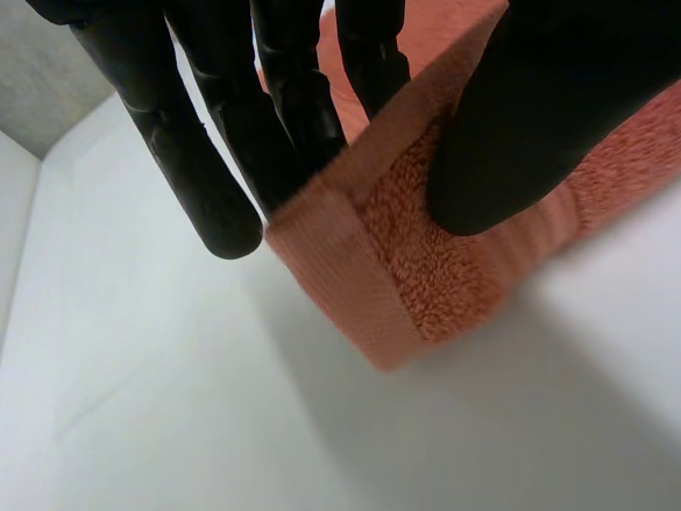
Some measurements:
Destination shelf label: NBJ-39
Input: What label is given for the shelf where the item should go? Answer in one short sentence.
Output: The destination shelf label is NBJ-39.
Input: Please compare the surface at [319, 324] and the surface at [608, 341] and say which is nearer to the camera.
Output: surface at [608, 341]
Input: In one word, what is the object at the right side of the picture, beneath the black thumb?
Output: Towel
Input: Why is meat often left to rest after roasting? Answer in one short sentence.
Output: Resting helps the meat keep its juices when it is cut.
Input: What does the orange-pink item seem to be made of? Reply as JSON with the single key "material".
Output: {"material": "terry cloth"}
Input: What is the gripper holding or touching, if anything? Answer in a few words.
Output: The corner of a towel
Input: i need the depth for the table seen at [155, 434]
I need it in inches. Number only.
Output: 8.6
